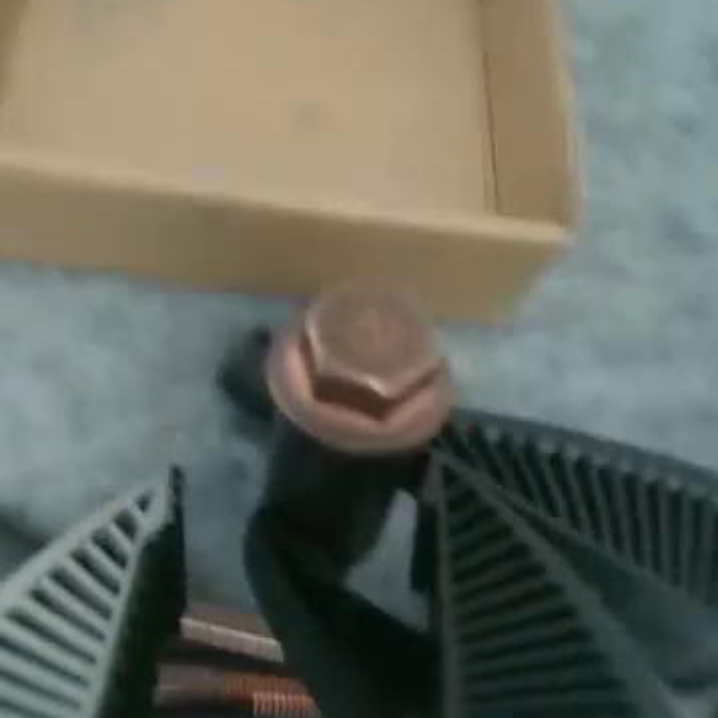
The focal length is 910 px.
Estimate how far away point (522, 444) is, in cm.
14.3
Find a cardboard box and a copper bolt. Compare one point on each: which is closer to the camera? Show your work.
Cardboard box: at (325, 99), depth: about 25.5 cm
Copper bolt: at (357, 378), depth: about 10.6 cm
Comparison: 10.6 < 25.5
Closer to the camera: copper bolt
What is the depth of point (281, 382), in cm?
11.2
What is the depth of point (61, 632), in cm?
9.8
